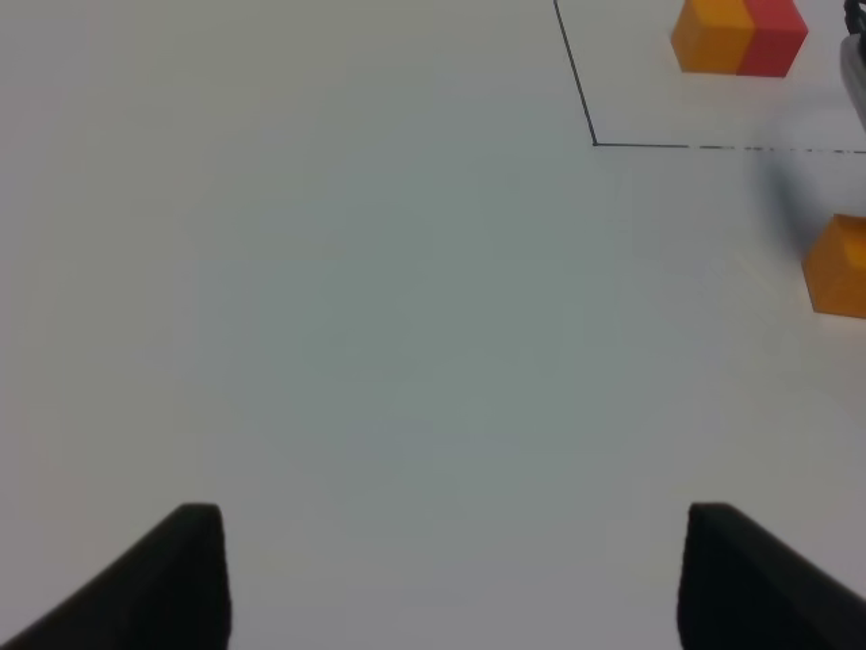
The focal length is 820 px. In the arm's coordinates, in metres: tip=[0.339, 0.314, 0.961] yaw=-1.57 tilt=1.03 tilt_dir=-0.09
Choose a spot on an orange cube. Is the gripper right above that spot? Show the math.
Orange cube: pixel (839, 267)
Going straight down, the gripper lands: below the picture
Error right in the picture ≈ 0.250 m
Error up in the picture ≈ 0.243 m
Picture right, in the arm's axes = (cos(yaw), sin(yaw)) = (cos(-1.57), sin(-1.57)) = (0.001, -1.000)
Picture up, in the arm's axes = (-sin(yaw), cos(yaw)) = (1.000, 0.001)
Move = error right × picture right + error up × picture up = 0.250 × (0.001, -1.000) + 0.243 × (1.000, 0.001) = (0.243, -0.250) m
New position = tip + move = (0.339, 0.314) + (0.243, -0.250) = (0.582, 0.064) m
Distance to move = √(0.243² + (-0.250)²) = 0.349 m
Lined up (within 0.02 m)? 0.349 ≥ 0.02, so no
